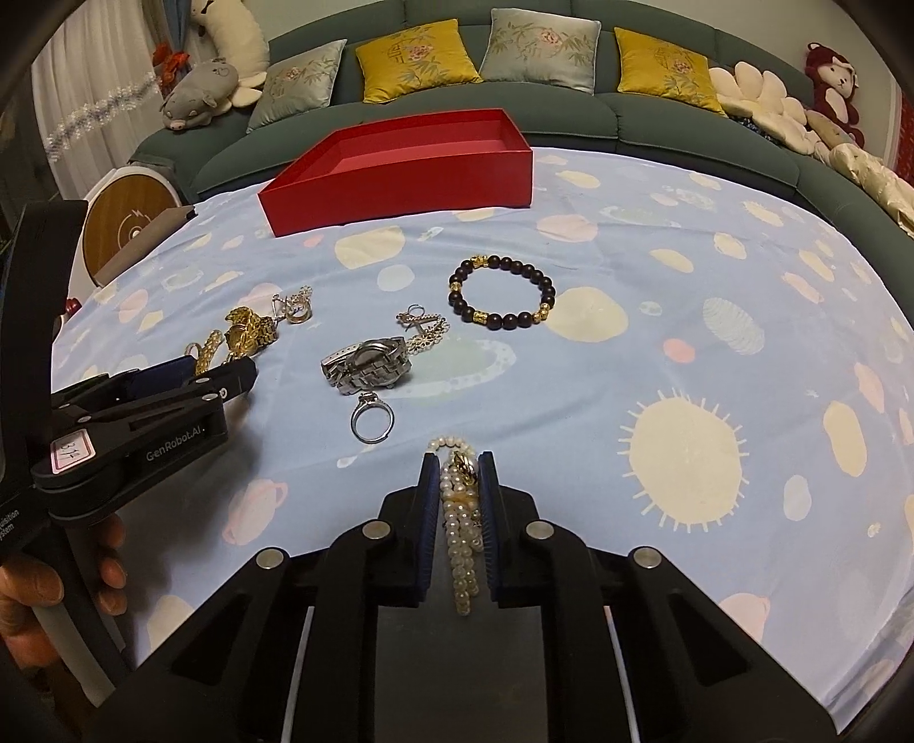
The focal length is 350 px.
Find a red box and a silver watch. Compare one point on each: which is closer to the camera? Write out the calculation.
Red box: at (452, 158), depth ≈ 23.3 cm
Silver watch: at (369, 364), depth ≈ 15.5 cm
Compare the depths: 15.5 < 23.3
Closer to the camera: silver watch
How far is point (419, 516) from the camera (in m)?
0.08
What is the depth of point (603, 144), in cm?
72.2
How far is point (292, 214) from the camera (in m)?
0.27
